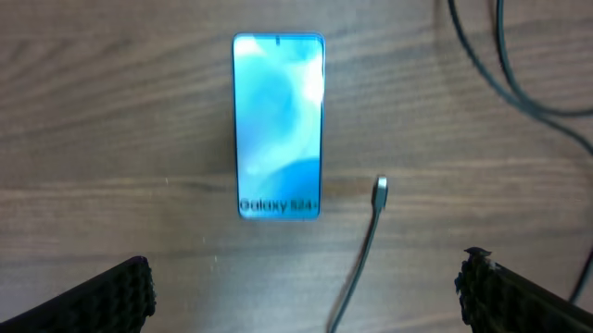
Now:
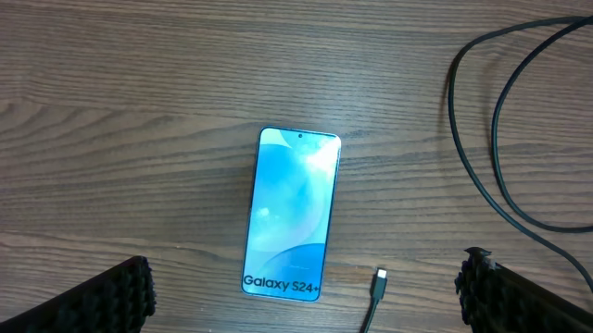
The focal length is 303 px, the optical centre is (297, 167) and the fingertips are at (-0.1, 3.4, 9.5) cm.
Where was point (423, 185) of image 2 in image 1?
[421, 83]
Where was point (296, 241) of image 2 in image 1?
[288, 160]
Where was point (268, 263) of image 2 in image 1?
[262, 186]
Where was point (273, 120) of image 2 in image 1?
[246, 28]
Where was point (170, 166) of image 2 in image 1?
[141, 97]
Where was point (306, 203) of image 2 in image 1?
[293, 117]
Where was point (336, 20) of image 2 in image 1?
out of view
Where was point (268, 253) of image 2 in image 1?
[261, 176]
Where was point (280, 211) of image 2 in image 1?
[267, 130]
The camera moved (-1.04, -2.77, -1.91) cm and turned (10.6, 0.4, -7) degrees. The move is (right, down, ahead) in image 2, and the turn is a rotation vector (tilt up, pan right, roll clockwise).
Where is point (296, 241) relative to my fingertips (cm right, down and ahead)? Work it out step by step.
Same point in image 1: (288, 160)
Lens distortion: small
Corrected for the turn = (288, 160) rotated by (-10.6, -0.4, 7) degrees = (283, 215)
Shift in y = 215 − 241 = -26 px
Pixels from centre = 215 − 167 = 48 px
Depth = (focal length × move down − pixels from centre × move ahead) / shift = (303 × (-2.77) − 48 × (-1.91)) / (-26) = (-839.31 − (-91.68)) / (-26) = -747.63 / (-26) = 28.8 cm
Right of the camera = (x − centre x) × depth / focal length = (296 − 297) × 28.8 / 303 = -0.1 cm
Down from the camera = (y − centre y) × depth / focal length = (241 − 167) × 28.8 / 303 = 7.0 cm
Offset = (right, down, depth) − fingertips = (-0.1, 7.0, 28.8) − (-0.1, 3.4, 9.5) = (0.0, 3.6, 19.3) cm
Is that point where the fingertips would close? no
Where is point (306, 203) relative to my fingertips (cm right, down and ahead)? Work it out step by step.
Same point in image 1: (293, 117)
Lens distortion: small
Corrected for the turn = (293, 117) rotated by (-10.6, -0.4, 7) degrees = (294, 173)
Shift in y = 173 − 203 = -30 px
Pixels from centre = 173 − 167 = 6 px
Depth = (focal length × move down − pixels from centre × move ahead) / shift = (303 × (-2.77) − 6 × (-1.91)) / (-30) = (-839.31 − (-11.46)) / (-30) = -827.85 / (-30) = 27.6 cm
Right of the camera = (x − centre x) × depth / focal length = (306 − 297) × 27.6 / 303 = 0.8 cm
Down from the camera = (y − centre y) × depth / focal length = (203 − 167) × 27.6 / 303 = 3.3 cm
Offset = (right, down, depth) − fingertips = (0.8, 3.3, 27.6) − (-0.1, 3.4, 9.5) = (0.9, -0.1, 18.1) cm
Is that point where the fingertips would close? no
